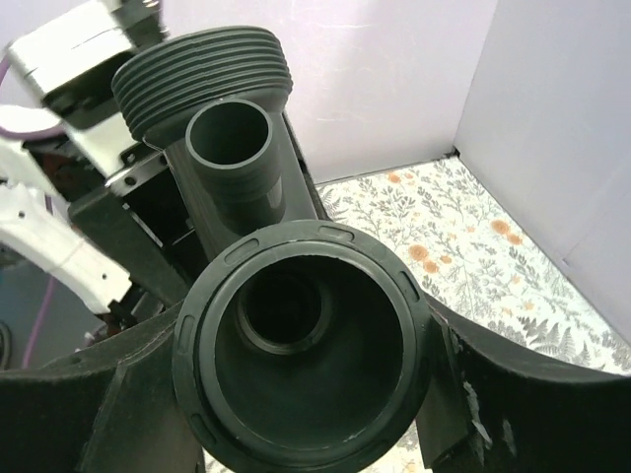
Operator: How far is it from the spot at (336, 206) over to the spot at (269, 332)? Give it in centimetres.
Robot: 71.4cm
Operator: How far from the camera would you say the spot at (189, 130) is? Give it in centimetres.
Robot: 11.3cm
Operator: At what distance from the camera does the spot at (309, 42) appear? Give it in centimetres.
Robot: 70.1cm
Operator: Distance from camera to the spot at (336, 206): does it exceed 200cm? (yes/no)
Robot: no
